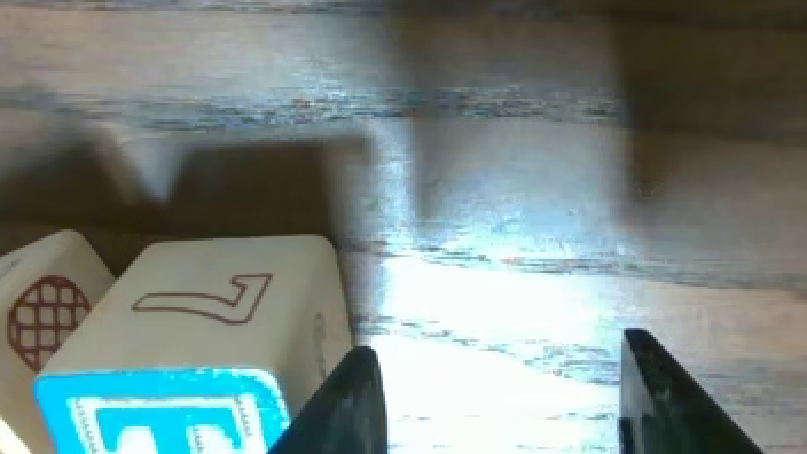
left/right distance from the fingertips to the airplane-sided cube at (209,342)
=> 3.2 cm to the left.
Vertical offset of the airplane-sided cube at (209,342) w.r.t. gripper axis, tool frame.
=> 1.1 cm up.
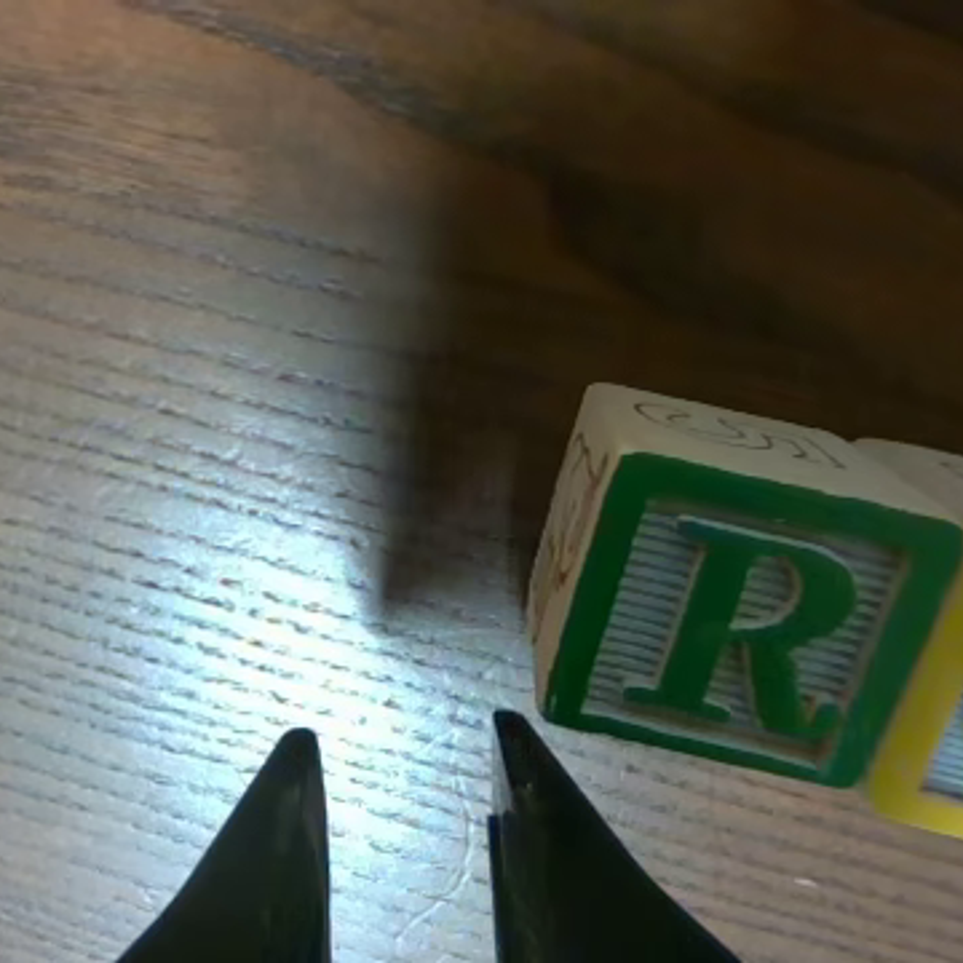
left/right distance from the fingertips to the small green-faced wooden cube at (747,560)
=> 3.2 cm to the right.
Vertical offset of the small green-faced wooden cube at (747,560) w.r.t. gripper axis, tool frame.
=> 3.4 cm up.
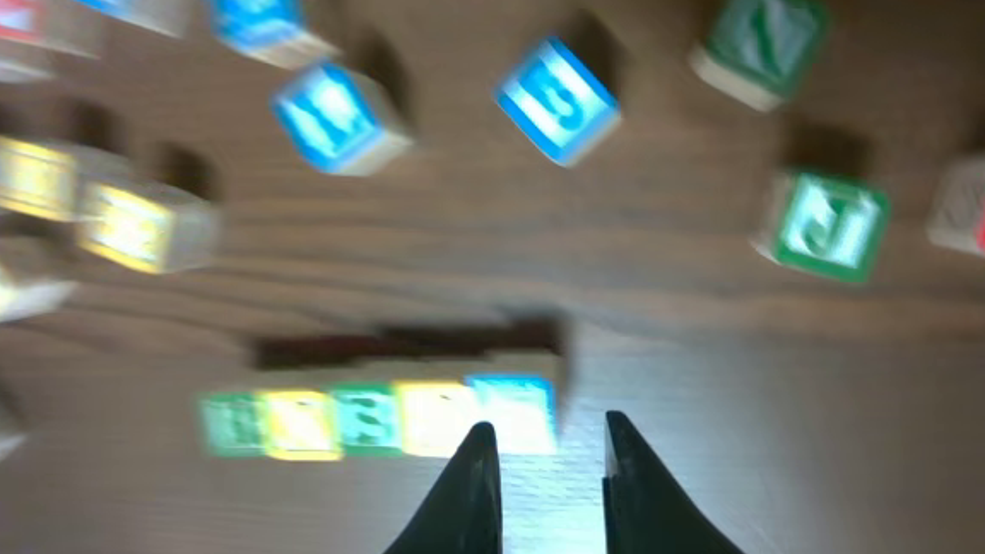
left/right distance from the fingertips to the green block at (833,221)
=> 9.7 cm to the right.
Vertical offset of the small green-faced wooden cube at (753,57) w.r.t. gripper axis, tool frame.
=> 5.6 cm up.
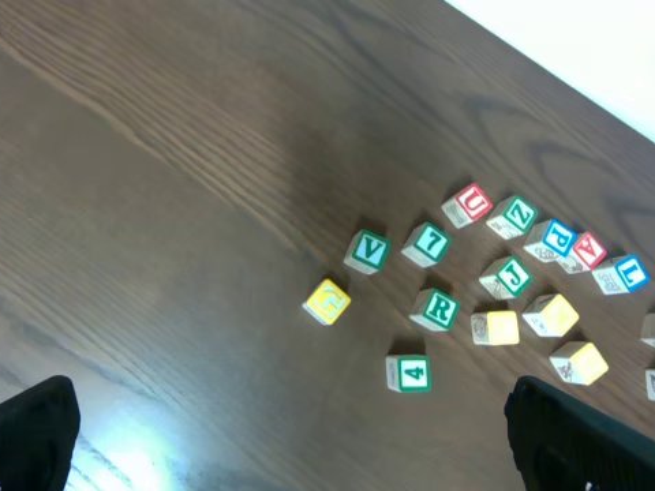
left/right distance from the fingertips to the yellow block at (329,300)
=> 3.6 cm to the right.
